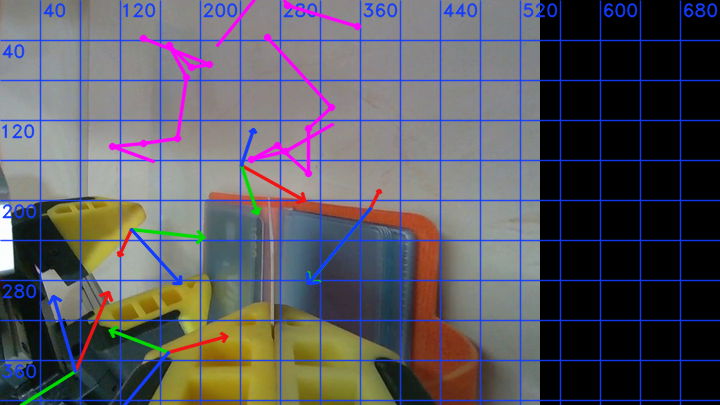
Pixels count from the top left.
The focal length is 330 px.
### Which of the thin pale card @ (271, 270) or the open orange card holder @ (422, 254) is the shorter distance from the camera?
the open orange card holder

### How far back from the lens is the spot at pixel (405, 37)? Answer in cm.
about 11.2 centimetres

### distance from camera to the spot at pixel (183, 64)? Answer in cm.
about 25.7 centimetres

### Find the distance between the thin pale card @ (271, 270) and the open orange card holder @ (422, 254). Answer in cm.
about 7.3 centimetres

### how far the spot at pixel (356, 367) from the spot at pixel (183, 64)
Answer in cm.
about 25.3 centimetres

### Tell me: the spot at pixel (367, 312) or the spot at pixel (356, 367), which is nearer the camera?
the spot at pixel (356, 367)

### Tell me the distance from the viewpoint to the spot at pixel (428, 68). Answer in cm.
about 10.6 centimetres

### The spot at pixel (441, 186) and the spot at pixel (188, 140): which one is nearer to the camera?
the spot at pixel (441, 186)

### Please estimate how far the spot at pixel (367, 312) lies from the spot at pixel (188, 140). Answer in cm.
about 18.4 centimetres

